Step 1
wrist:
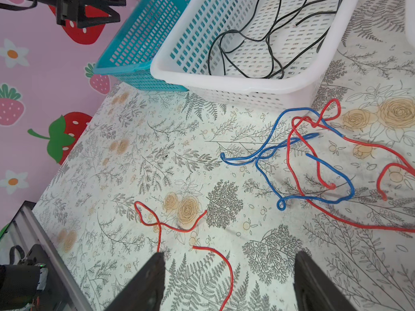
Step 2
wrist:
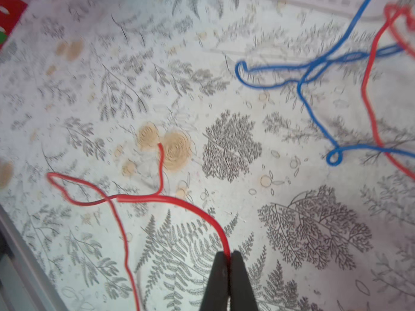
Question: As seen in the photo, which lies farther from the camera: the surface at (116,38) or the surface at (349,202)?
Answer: the surface at (116,38)

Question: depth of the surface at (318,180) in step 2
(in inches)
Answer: approximately 5.6in

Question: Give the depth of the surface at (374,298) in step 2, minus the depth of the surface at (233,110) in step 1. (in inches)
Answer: -8.8in

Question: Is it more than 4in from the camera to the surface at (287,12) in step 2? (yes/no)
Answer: yes

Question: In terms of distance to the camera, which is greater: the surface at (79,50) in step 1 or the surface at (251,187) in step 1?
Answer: the surface at (79,50) in step 1

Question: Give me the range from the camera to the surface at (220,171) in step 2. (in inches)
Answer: approximately 7.1in

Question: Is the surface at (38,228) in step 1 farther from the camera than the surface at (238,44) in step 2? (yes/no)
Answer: yes

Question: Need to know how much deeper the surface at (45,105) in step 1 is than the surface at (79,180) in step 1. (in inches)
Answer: approximately 3.9in

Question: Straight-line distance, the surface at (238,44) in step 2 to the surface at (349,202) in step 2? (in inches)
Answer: approximately 6.7in

